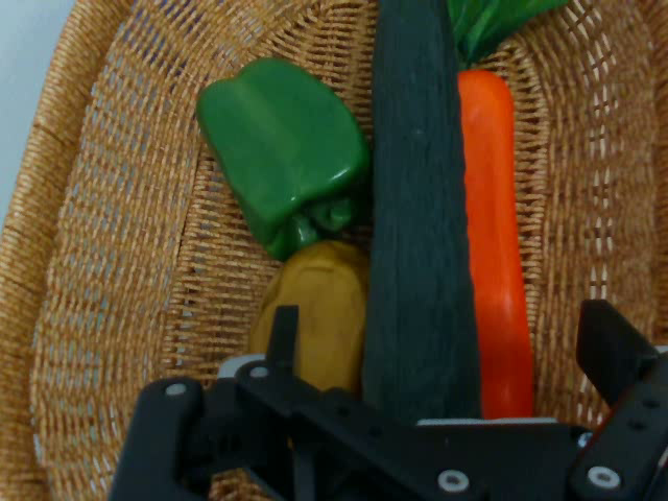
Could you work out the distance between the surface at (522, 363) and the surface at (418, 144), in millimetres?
About 92 mm
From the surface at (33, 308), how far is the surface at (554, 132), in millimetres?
About 243 mm
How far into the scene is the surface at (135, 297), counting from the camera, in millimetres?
About 299 mm
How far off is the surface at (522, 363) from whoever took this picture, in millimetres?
About 239 mm
